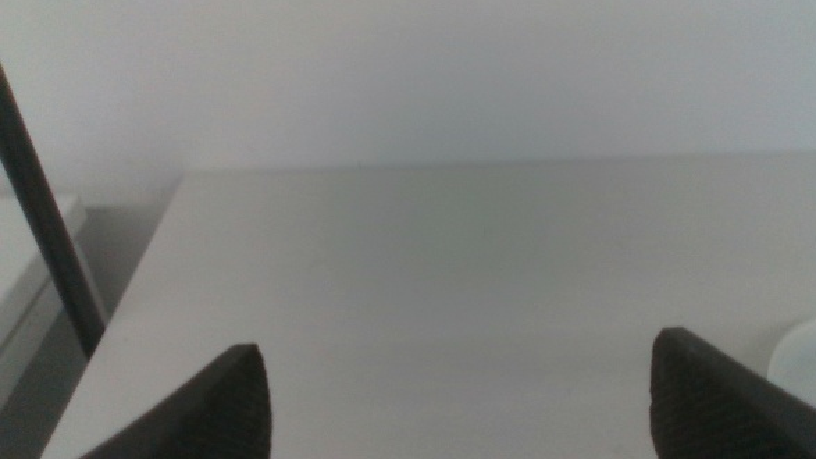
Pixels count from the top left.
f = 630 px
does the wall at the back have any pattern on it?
no, it looks plain
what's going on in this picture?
a mostly empty pale grey surface sits against a plain light wall, with two dark gripper fingers at the bottom, a dark pole on the left and part of a white rounded object on the right.
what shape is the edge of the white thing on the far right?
curved and rounded
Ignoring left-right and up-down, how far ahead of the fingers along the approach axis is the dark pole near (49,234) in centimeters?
28.5 cm
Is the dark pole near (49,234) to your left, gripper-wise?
Yes
